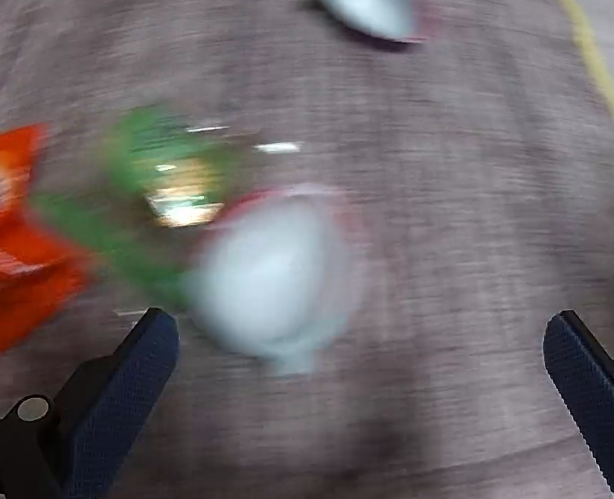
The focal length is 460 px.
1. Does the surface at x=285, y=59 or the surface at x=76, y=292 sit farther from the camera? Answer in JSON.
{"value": "surface at x=285, y=59"}
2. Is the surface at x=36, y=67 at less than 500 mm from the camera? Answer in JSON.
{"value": true}
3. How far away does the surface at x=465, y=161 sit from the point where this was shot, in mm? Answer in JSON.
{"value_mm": 213}
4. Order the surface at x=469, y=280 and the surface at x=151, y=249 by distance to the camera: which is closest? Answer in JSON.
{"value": "surface at x=151, y=249"}
